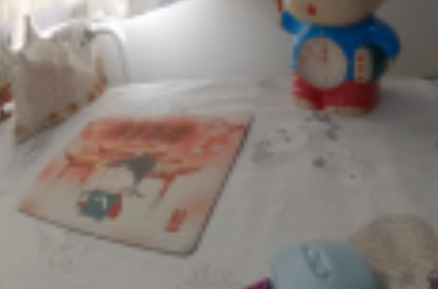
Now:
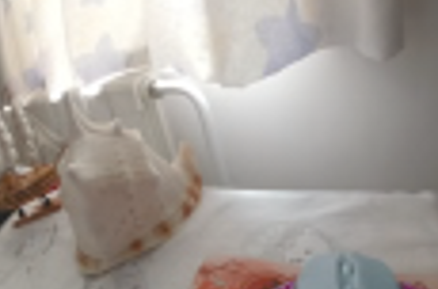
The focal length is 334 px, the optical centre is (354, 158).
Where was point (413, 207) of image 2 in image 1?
[243, 83]
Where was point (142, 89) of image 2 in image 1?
[80, 32]
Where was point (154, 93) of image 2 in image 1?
[89, 35]
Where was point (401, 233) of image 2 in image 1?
[225, 96]
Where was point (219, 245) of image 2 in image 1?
[104, 112]
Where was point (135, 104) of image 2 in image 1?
[74, 43]
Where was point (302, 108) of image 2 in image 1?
[196, 40]
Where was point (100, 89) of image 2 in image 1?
[51, 35]
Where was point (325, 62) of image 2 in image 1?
[213, 0]
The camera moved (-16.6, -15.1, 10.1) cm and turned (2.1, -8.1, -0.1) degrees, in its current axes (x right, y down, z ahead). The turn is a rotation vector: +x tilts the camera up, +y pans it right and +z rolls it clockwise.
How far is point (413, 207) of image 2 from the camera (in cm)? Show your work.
Match in image 1: (243, 83)
Lens distortion: too large to triangulate
Depth by eye ≈ 38.9 cm
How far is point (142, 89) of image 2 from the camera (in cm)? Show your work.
Match in image 1: (80, 32)
Lens distortion: too large to triangulate
Depth by eye ≈ 53.6 cm
